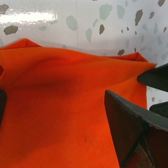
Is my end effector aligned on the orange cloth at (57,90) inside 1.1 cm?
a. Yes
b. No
b.
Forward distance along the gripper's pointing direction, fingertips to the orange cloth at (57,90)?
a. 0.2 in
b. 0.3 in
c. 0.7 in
c.
